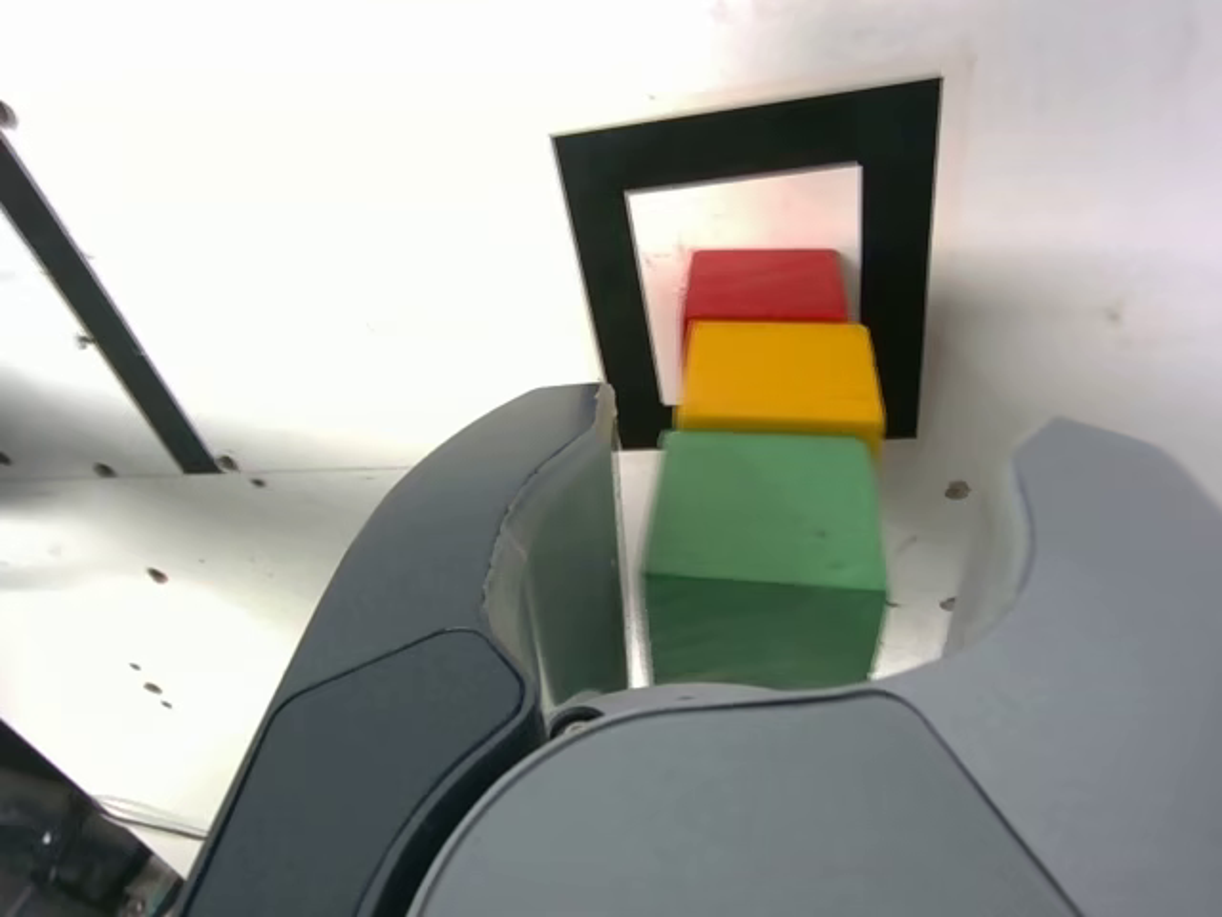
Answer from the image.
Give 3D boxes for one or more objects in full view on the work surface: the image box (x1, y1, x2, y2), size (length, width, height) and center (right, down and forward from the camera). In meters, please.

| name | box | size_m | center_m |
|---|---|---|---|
| red block | [684, 250, 848, 342] | [0.039, 0.006, 0.035] | [0.040, -0.047, 0.195] |

